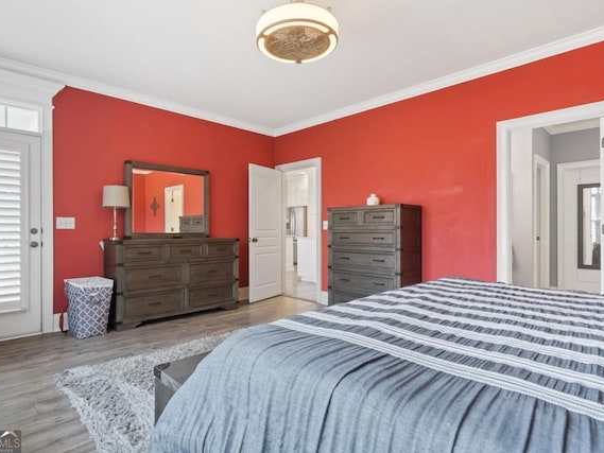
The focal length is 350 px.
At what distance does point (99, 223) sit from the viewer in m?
3.78

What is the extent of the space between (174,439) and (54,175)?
3.43 metres

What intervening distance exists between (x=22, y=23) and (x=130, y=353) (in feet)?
8.82

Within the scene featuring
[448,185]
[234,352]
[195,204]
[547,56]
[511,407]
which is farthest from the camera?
[195,204]

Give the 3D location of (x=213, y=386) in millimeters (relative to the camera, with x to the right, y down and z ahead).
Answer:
(-257, 466, 1004)

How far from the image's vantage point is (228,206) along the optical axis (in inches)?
196

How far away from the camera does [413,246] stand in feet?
12.6

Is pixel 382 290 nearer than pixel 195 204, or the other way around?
pixel 382 290

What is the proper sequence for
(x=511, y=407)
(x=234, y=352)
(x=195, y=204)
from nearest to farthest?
1. (x=511, y=407)
2. (x=234, y=352)
3. (x=195, y=204)

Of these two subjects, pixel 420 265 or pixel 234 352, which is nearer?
pixel 234 352

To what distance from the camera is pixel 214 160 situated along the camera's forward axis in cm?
481

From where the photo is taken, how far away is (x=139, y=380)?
2.29 m

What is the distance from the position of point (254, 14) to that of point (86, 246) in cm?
288

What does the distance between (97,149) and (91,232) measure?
0.92 meters

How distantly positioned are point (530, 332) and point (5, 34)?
3944mm

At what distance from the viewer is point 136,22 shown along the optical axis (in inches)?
102

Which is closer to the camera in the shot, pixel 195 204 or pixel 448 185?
pixel 448 185

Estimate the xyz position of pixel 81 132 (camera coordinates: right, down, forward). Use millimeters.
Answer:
(-2336, -999, 3617)

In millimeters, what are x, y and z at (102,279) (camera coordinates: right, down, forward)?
(-2062, 548, 3538)

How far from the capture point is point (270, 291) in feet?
17.1

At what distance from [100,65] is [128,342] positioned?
8.57ft

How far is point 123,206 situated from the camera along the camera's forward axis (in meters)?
3.70

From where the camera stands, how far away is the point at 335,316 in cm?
131
